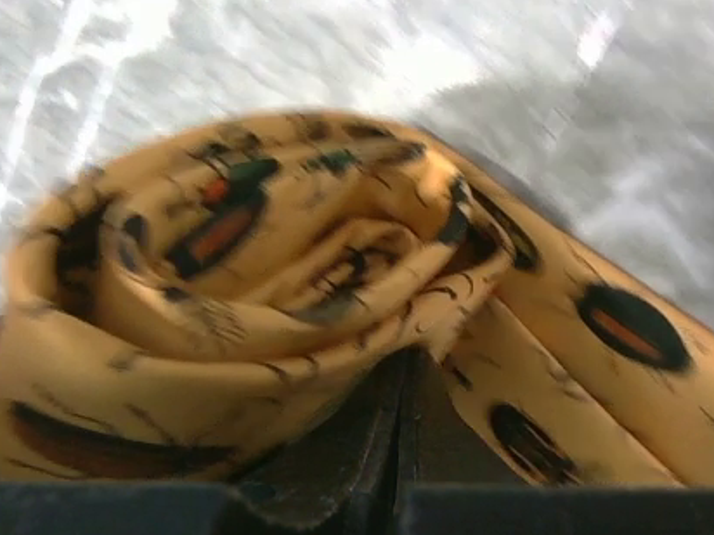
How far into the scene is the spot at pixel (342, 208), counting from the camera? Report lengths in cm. 12.5 centimeters
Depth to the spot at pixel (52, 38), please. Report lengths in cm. 22.2 centimeters
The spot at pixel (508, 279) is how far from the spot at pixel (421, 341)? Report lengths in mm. 24 millimeters
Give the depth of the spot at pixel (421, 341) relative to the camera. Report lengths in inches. 4.8 inches
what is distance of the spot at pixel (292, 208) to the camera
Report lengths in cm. 11.7 centimeters
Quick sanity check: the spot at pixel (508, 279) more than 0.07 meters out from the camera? yes
